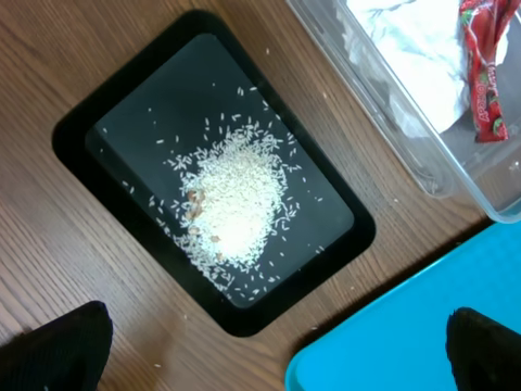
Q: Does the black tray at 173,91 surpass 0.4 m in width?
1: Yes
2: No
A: 2
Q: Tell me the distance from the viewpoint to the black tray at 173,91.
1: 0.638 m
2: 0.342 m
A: 2
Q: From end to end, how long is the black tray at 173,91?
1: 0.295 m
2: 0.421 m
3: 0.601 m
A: 1
